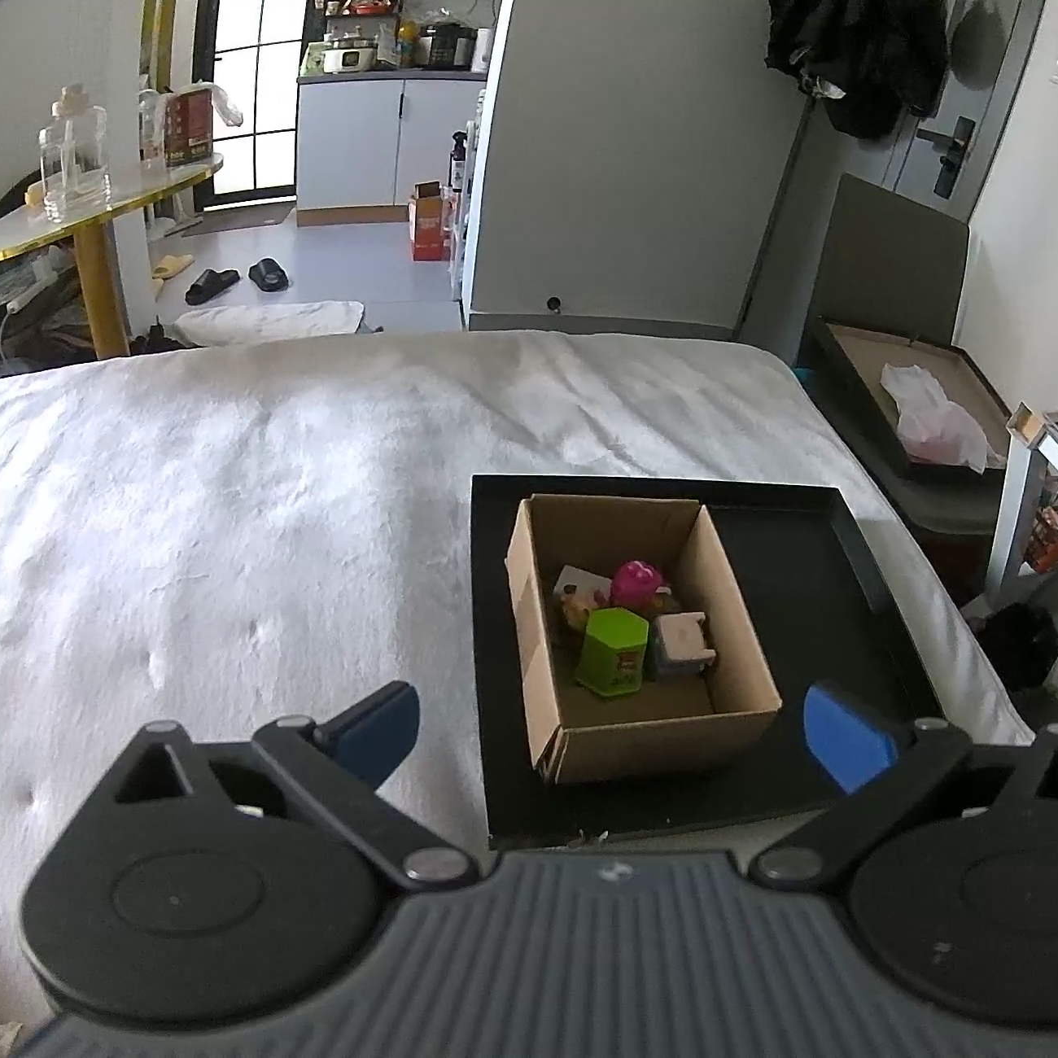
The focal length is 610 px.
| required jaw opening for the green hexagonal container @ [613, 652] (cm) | 5 |
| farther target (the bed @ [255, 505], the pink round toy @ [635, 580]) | bed |
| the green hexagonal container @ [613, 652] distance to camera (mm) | 431 |
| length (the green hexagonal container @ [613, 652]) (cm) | 7 |
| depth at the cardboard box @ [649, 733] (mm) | 357 |
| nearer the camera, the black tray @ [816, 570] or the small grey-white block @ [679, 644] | small grey-white block |
